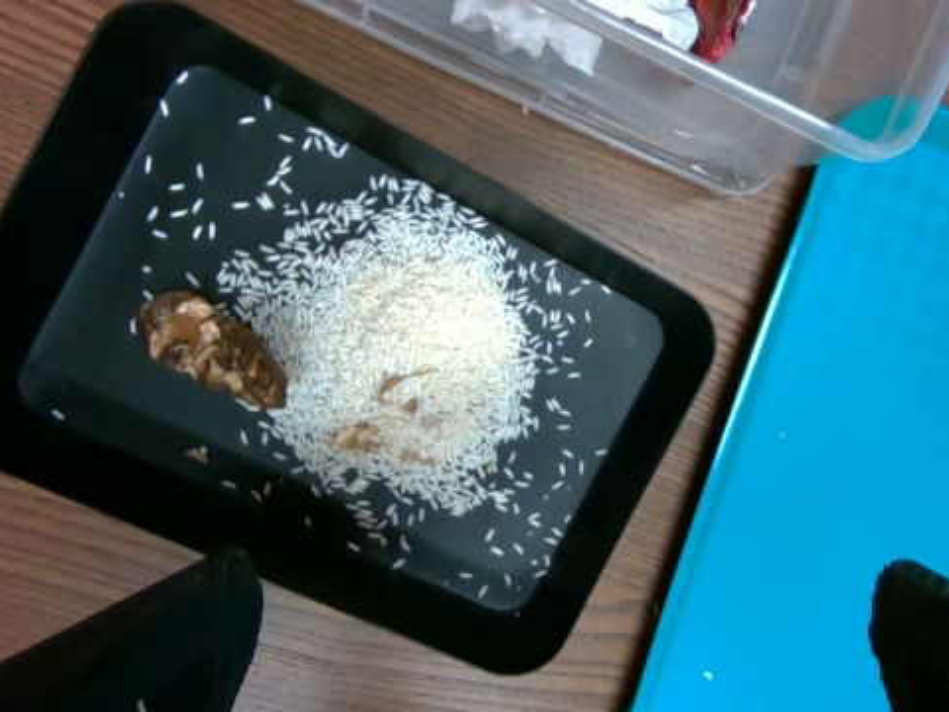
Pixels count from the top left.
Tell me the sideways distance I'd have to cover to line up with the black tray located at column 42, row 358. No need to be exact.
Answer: Left 22 centimeters.
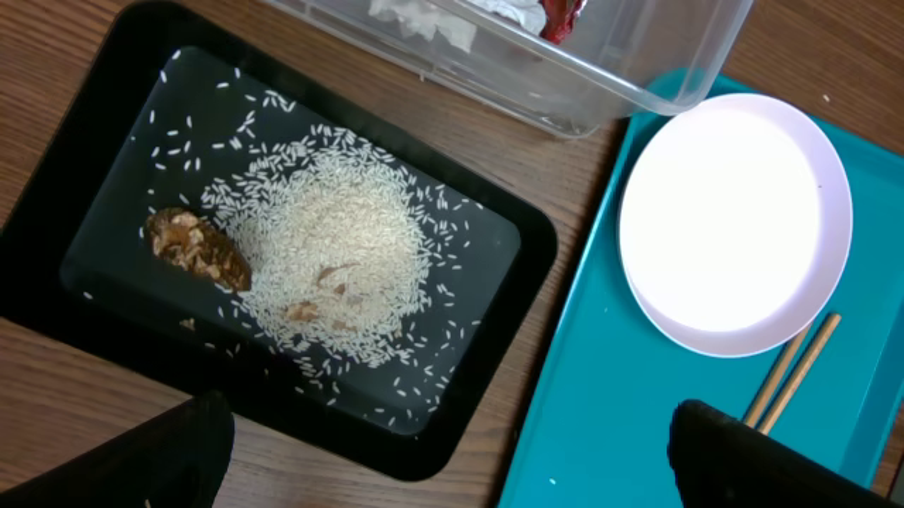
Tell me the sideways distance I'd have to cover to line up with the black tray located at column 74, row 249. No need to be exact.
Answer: Left 22 centimeters.
